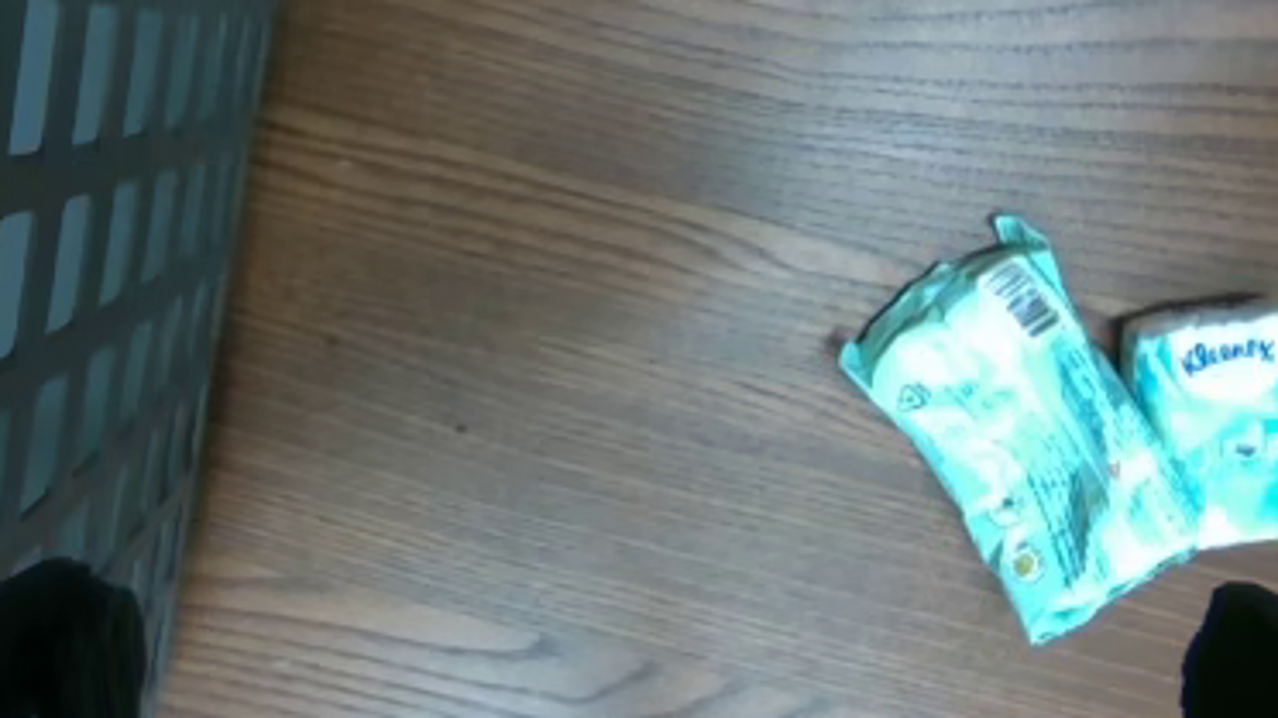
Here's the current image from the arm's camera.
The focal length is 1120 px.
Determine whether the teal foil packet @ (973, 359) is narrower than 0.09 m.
Yes.
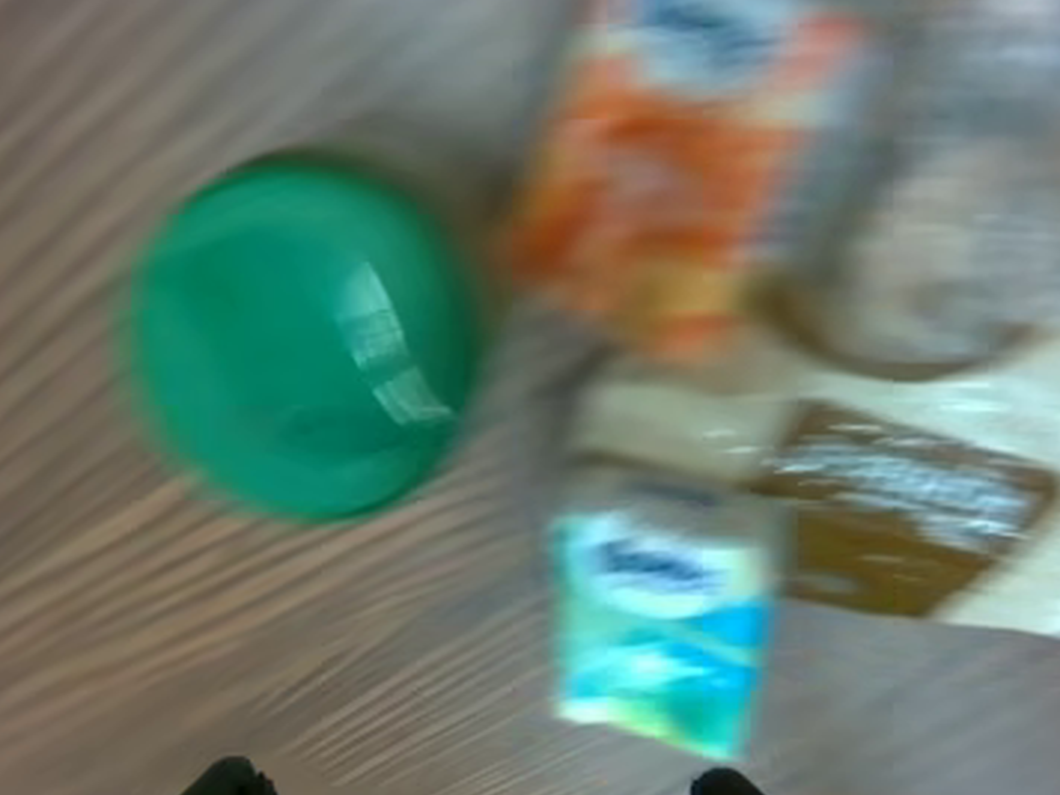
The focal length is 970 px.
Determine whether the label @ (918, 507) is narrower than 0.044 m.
No.
